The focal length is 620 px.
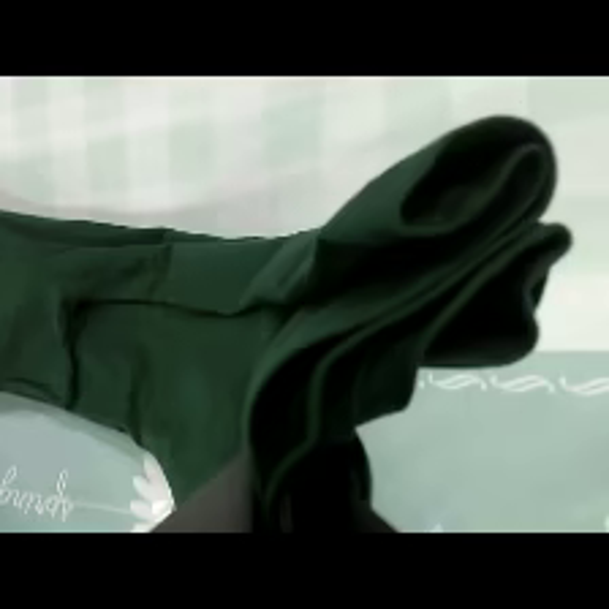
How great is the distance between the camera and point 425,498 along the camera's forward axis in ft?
1.213

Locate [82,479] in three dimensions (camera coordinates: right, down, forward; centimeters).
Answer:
(-14.2, 11.0, 48.7)

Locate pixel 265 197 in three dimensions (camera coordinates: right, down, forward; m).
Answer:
(0.001, -0.093, 0.408)

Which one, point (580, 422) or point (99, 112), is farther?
point (99, 112)

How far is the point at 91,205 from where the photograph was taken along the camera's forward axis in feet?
1.581

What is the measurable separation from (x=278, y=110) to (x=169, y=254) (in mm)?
126

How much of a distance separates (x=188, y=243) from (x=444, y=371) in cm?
19.7

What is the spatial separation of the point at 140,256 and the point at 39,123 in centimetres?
14.9

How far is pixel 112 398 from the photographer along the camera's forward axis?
0.461 metres

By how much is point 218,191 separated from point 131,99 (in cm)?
10.0

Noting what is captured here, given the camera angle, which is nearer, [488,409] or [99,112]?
[488,409]

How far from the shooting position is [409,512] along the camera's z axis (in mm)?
376

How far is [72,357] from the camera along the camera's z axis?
18.85 inches

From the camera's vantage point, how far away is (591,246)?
0.315m

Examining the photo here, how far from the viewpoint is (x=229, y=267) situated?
1.386 ft

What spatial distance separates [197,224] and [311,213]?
0.088 m

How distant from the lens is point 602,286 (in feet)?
1.033

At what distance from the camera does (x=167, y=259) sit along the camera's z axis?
1.467ft

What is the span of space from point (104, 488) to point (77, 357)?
10.2 centimetres

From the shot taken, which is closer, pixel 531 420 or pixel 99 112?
pixel 531 420

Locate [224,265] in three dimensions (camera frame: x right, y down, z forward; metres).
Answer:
(-0.027, -0.050, 0.424)
